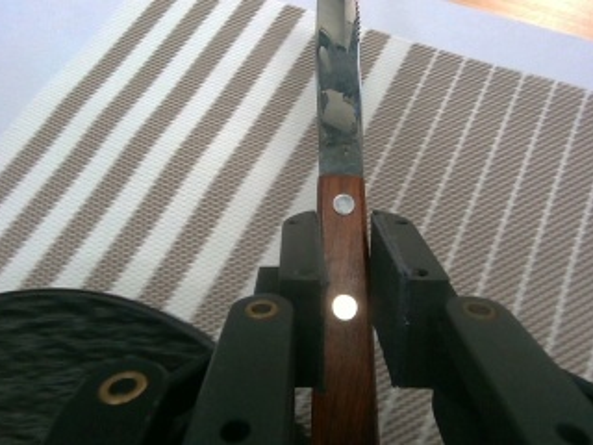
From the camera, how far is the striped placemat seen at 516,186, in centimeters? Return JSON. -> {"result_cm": 15.2}
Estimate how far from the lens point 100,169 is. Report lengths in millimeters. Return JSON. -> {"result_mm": 175}
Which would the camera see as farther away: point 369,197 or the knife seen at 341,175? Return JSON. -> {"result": "point 369,197"}
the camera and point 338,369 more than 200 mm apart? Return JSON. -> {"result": false}
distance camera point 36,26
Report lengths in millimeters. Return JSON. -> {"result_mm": 217}
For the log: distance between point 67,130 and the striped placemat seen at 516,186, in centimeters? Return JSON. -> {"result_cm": 19.4}
